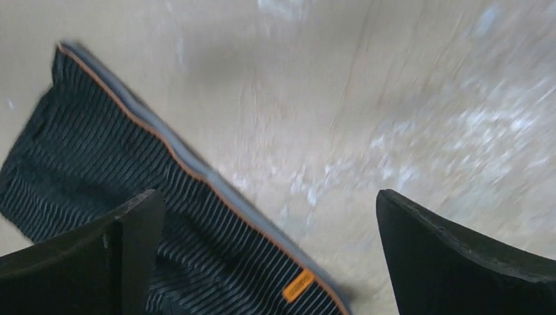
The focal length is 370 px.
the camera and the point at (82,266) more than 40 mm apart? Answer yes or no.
yes
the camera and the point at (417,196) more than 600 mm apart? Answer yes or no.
no
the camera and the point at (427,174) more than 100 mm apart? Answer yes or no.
yes
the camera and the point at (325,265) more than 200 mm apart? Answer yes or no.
yes
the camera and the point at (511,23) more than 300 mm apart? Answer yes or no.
no
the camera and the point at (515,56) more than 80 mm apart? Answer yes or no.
yes
